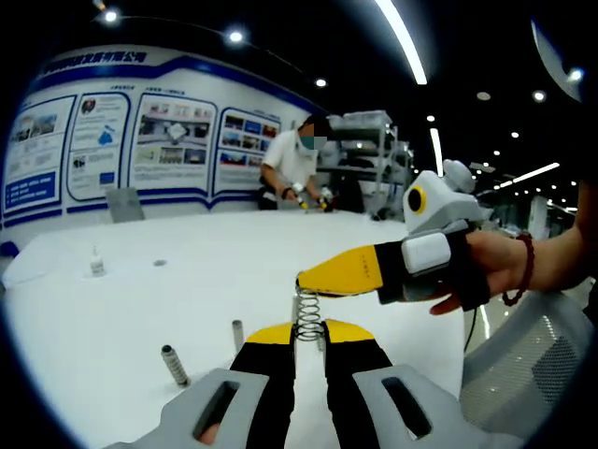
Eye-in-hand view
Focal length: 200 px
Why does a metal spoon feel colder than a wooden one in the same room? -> Metal conducts heat away from your skin faster than wood does, so it feels colder.
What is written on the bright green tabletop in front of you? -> The tabletop is white, not green.
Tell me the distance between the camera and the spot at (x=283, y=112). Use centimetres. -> roughly 260.5 cm
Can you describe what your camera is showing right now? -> A coil spring is held by yellow-tipped grippers over a white table, while a person in a white shirt works at the far side near a wall of display posters.
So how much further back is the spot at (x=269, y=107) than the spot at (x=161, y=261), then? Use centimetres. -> roughly 199.5 cm
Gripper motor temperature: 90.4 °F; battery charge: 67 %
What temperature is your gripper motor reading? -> It reads 90.4 °F.
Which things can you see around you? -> I can see yellow-tipped grippers, a metal spring, small metal pieces, a white table, a small bottle, people, wall posters, shelves and a mesh chair.
